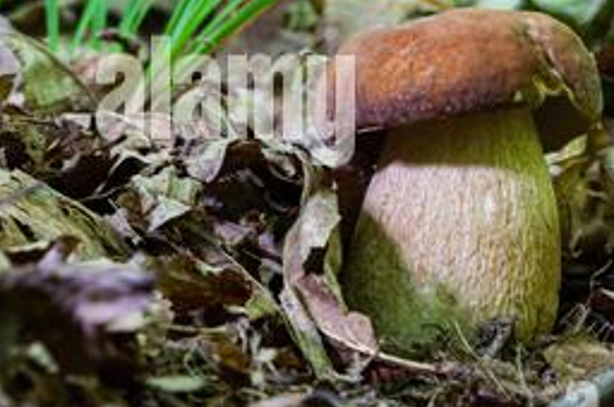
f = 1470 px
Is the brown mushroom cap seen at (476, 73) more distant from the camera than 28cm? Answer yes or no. yes
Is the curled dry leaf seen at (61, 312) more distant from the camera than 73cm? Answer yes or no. no
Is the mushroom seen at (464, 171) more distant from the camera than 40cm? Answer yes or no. yes
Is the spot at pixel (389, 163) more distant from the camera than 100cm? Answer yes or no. no
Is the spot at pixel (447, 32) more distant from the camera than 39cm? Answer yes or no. yes
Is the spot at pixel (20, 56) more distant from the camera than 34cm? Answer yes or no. yes
